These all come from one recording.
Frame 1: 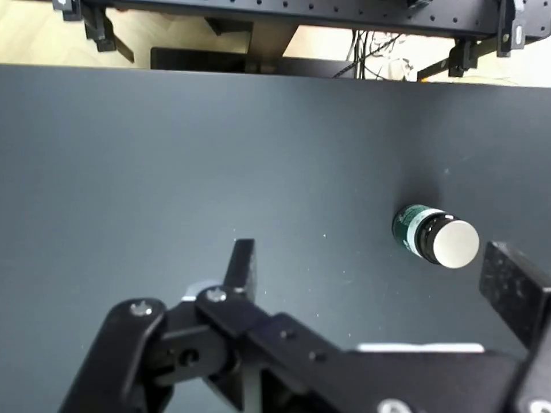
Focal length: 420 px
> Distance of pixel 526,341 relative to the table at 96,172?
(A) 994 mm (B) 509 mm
(B)
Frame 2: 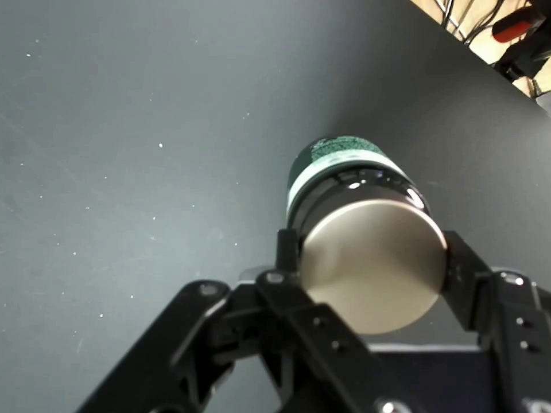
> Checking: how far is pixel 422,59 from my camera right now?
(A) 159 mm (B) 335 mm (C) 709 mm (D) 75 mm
(B)
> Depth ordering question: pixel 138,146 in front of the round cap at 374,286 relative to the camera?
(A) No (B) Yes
(A)
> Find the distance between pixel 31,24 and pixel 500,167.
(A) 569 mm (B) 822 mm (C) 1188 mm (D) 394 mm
(D)
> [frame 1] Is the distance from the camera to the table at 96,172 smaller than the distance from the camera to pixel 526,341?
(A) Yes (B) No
(B)
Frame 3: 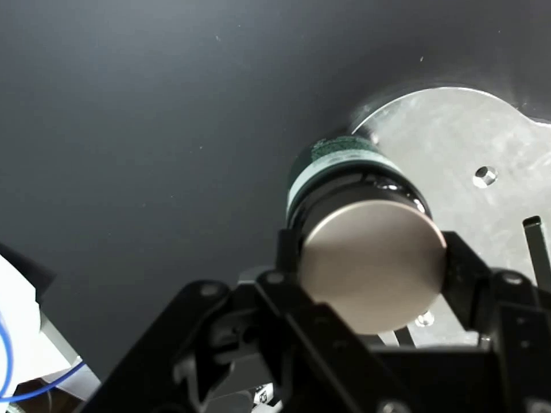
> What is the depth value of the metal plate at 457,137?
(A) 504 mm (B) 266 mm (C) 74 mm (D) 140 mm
(B)
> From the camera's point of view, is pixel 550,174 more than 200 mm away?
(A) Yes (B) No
(A)
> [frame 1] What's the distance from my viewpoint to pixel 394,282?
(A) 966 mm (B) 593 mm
(B)
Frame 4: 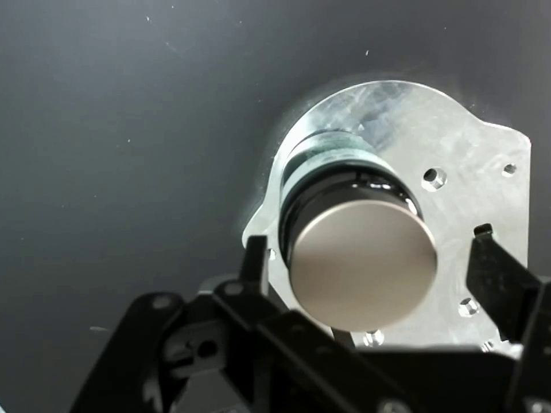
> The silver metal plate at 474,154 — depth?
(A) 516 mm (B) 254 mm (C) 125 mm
(B)
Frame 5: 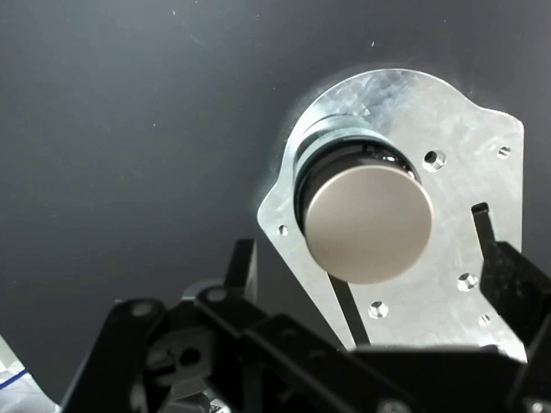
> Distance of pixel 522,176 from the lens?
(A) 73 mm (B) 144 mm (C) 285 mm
(C)
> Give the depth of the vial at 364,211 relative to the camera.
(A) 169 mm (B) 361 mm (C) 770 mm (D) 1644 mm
(A)
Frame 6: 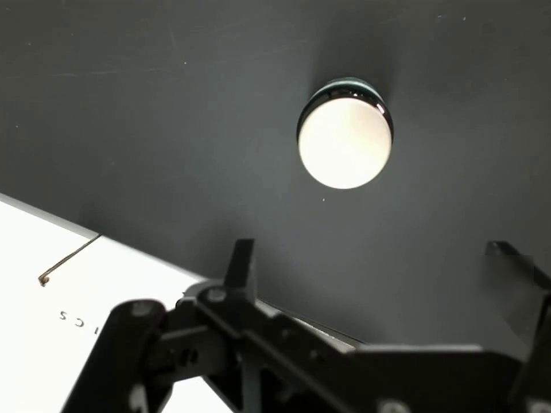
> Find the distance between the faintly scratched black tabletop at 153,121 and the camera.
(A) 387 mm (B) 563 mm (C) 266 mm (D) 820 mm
(A)
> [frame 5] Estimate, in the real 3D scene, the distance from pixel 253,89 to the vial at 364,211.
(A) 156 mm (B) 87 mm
(A)
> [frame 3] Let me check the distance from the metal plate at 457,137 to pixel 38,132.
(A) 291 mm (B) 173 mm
(A)
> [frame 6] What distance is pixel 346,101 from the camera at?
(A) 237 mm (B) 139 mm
(A)
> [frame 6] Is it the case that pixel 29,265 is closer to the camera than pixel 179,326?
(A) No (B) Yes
(A)
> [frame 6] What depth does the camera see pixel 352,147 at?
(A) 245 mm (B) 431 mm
(A)
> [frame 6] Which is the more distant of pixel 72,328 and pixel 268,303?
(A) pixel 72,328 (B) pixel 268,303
(B)
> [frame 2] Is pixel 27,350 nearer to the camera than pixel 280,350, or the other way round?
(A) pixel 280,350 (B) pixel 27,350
(A)
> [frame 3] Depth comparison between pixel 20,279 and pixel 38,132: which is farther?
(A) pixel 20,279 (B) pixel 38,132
(A)
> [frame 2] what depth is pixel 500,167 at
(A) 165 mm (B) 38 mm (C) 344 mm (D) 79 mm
(C)
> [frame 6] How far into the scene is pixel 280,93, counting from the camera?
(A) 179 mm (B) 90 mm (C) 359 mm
(C)
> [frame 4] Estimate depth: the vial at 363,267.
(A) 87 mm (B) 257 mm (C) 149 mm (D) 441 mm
(C)
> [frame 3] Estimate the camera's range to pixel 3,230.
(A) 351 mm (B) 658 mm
(A)
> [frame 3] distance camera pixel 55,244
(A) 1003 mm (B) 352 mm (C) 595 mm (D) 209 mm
(B)
